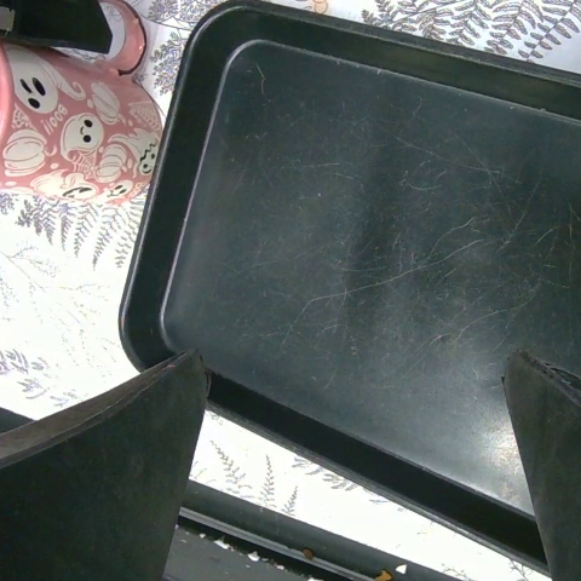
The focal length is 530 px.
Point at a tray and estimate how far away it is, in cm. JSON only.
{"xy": [383, 239], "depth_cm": 30.8}
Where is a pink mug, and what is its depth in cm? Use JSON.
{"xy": [11, 118], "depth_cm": 24.8}
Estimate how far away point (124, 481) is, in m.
0.098
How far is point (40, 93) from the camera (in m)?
0.261
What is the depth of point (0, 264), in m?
0.406
